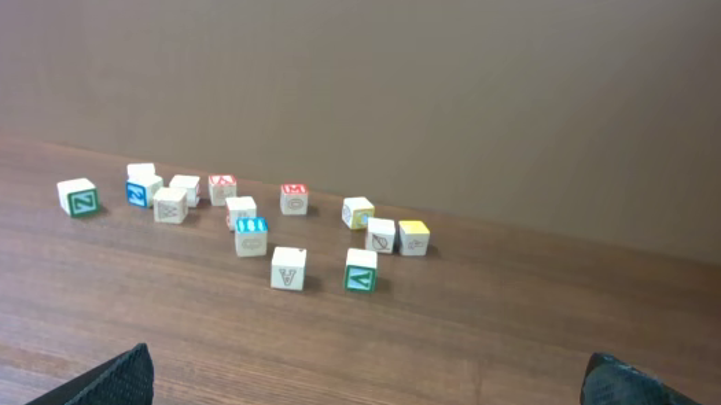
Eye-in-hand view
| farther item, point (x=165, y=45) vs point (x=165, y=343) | point (x=165, y=45) |
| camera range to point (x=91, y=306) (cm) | 37 |
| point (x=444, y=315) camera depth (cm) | 43 |
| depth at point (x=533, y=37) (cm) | 53 |
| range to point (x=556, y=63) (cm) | 54 |
